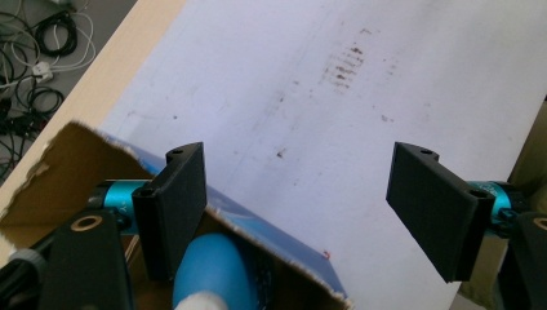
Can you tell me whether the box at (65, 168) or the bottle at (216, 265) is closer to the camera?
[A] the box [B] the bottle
B
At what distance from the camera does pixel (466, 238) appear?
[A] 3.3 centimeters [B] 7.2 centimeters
B
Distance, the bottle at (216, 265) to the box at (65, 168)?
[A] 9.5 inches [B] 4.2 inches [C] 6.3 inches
C
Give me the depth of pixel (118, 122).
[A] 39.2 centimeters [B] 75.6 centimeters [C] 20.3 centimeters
A
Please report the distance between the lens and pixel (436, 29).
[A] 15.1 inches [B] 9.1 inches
A
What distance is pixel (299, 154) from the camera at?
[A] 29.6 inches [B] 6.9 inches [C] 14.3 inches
C
